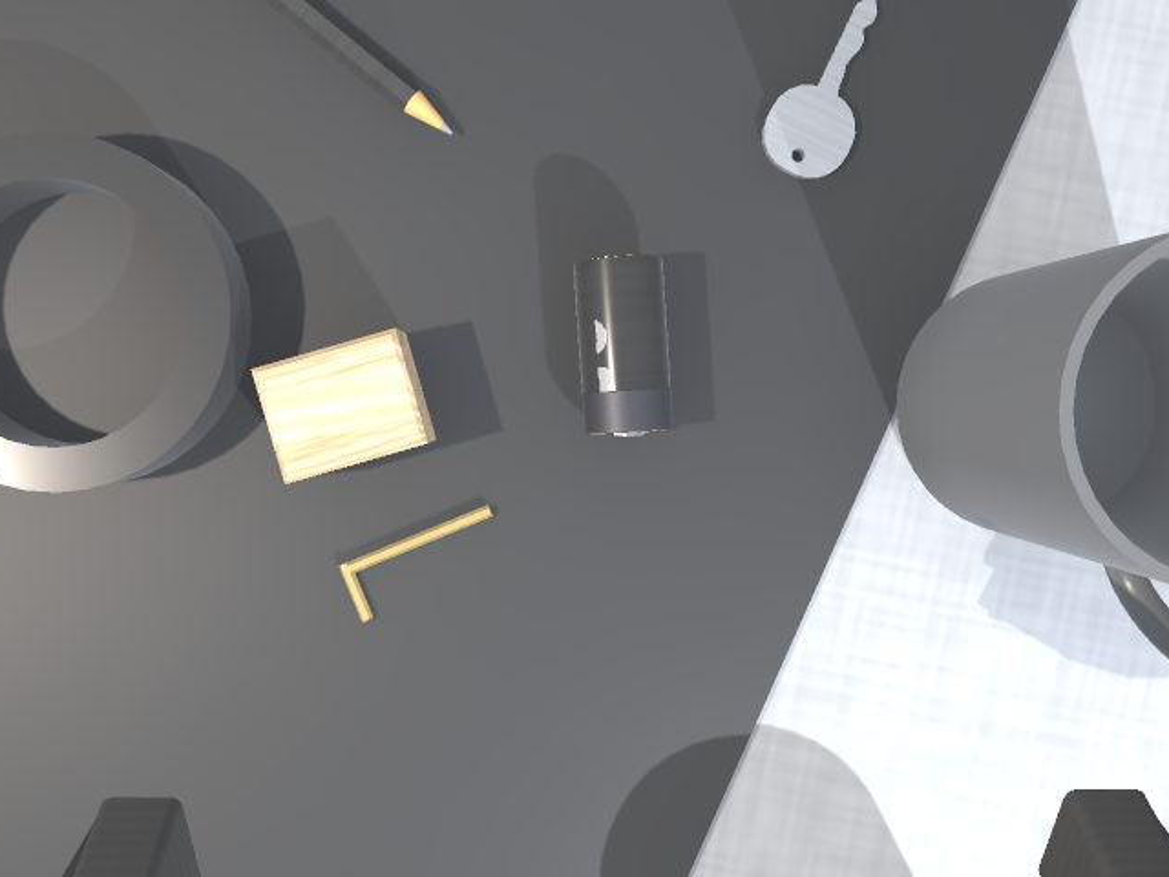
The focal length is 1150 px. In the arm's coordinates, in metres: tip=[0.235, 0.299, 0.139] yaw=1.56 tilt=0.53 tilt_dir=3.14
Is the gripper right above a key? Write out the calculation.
Key: pixel (817, 112)
Where the gripper would land: (572, 573)
Offset right in the picture ~ 0.074 m
Offset up in the picture ~ 0.138 m
Picture right, in the arm's axes = (cos(yaw), sin(yaw)) = (cos(1.56), sin(1.56)) = (0.011, 1.000)
Picture up, in the arm's axes = (-sin(yaw), cos(yaw)) = (-1.000, 0.011)
Move = offset right * picture right + offset up * picture up = 0.074 * (0.011, 1.000) + 0.138 * (-1.000, 0.011) = (-0.137, 0.076) m
Goal = tip + move = (0.235, 0.299) + (-0.137, 0.076) = (0.098, 0.375) m
Distance to move = sqrt((-0.137)**2 + 0.076**2) = 0.157 m
Lined up (within 0.02 m)? 0.157 >= 0.02, so no
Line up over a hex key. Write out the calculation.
Hex key: pixel (400, 549)
Where the gripper would land: (572, 573)
Offset right in the picture ~ -0.052 m
Offset up in the picture ~ 0.007 m
Picture right, in the arm's axes = (cos(yaw), sin(yaw)) = (cos(1.56), sin(1.56)) = (0.011, 1.000)
Picture up, in the arm's axes = (-sin(yaw), cos(yaw)) = (-1.000, 0.011)
Move = offset right * picture right + offset up * picture up = -0.052 * (0.011, 1.000) + 0.007 * (-1.000, 0.011) = (-0.008, -0.052) m
Goal = tip + move = (0.235, 0.299) + (-0.008, -0.052) = (0.227, 0.247) m
Distance to move = sqrt((-0.008)**2 + (-0.052)**2) = 0.053 m
Lined up before moving (within 0.02 m)? 0.053 >= 0.02, so no
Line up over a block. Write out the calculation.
Block: pixel (344, 404)
Where the gripper would land: (572, 573)
Offset right in the picture ~ -0.065 m
Offset up in the picture ~ 0.051 m
Picture right, in the arm's axes = (cos(yaw), sin(yaw)) = (cos(1.56), sin(1.56)) = (0.011, 1.000)
Picture up, in the arm's axes = (-sin(yaw), cos(yaw)) = (-1.000, 0.011)
Move = offset right * picture right + offset up * picture up = -0.065 * (0.011, 1.000) + 0.051 * (-1.000, 0.011) = (-0.052, -0.064) m
Goal = tip + move = (0.235, 0.299) + (-0.052, -0.064) = (0.183, 0.235) m
Distance to move = sqrt((-0.052)**2 + (-0.064)**2) = 0.082 m
Lined up before moving (within 0.02 m)? 0.082 >= 0.02, so no
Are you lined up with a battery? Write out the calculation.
Battery: pixel (623, 346)
Where the gripper would land: (572, 573)
Offset right in the picture ~ 0.013 m
Offset up in the picture ~ 0.068 m
Picture right, in the arm's axes = (cos(yaw), sin(yaw)) = (cos(1.56), sin(1.56)) = (0.011, 1.000)
Picture up, in the arm's axes = (-sin(yaw), cos(yaw)) = (-1.000, 0.011)
Move = offset right * picture right + offset up * picture up = 0.013 * (0.011, 1.000) + 0.068 * (-1.000, 0.011) = (-0.068, 0.014) m
Goal = tip + move = (0.235, 0.299) + (-0.068, 0.014) = (0.167, 0.313) m
Distance to move = sqrt((-0.068)**2 + 0.014**2) = 0.069 m
Lined up (within 0.02 m)? 0.069 >= 0.02, so no
